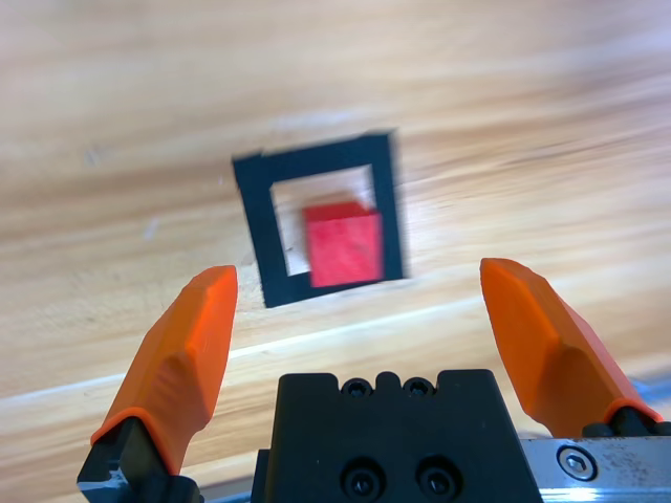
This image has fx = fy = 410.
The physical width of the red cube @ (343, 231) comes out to four centimetres.
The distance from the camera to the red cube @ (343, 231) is twenty-three centimetres.
